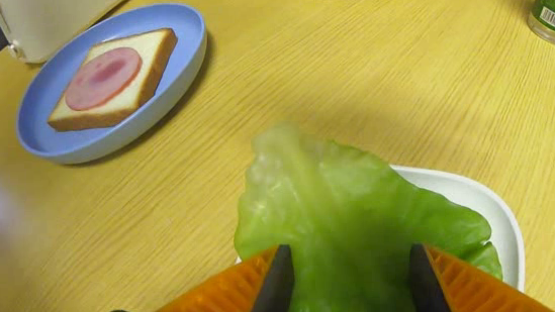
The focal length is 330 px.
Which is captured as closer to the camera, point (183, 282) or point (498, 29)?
point (183, 282)

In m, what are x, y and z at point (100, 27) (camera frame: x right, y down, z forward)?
(-0.211, -0.153, 0.311)

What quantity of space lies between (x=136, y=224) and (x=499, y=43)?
0.326m

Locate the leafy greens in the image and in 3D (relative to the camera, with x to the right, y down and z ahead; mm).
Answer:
[348, 233], at (31, 41, 145)

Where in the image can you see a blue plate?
(176, 81)

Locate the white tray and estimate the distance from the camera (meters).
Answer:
(499, 223), 0.137 meters

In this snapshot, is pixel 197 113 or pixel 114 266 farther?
pixel 197 113

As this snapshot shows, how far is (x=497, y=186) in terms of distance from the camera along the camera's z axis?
15.4cm

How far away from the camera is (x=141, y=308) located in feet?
0.516

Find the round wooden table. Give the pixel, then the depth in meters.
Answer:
[357,72], 0.234 meters

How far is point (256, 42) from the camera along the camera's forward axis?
11.29 inches

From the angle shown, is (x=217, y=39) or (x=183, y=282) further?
(x=217, y=39)

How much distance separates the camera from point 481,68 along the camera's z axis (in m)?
0.212

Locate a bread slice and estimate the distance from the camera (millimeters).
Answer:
(146, 53), 271 millimeters

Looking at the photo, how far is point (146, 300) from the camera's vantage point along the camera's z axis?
16.0 centimetres

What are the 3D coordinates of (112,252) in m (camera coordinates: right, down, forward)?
(-0.107, 0.070, 0.183)

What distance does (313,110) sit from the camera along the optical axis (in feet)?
0.719

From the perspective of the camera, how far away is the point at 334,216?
0.493ft

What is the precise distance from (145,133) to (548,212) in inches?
10.82

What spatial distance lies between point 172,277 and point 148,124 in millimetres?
118

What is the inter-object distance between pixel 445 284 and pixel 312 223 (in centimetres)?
6.9

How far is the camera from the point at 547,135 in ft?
0.534
